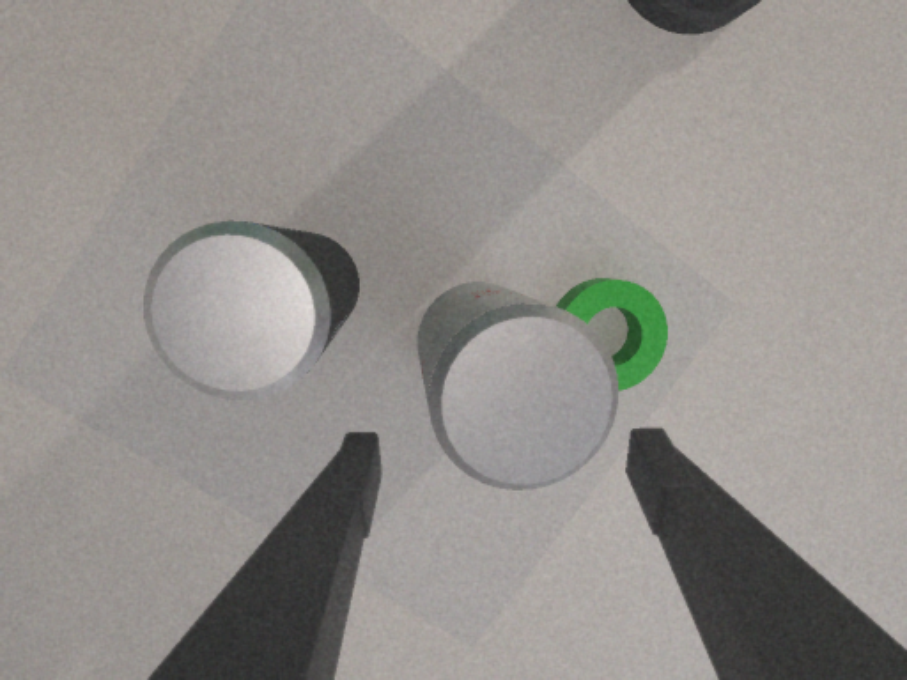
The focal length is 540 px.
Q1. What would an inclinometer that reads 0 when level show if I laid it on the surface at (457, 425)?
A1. approx. 0 degrees

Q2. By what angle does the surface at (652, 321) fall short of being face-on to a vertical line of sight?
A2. approx. 0 degrees

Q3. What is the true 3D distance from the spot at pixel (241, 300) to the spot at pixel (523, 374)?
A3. approx. 9.0 centimetres

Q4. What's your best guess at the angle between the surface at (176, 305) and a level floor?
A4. approx. 0 degrees

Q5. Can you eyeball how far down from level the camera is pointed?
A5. approx. 79 degrees

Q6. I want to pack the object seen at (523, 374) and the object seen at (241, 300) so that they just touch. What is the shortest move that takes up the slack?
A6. approx. 3.5 centimetres

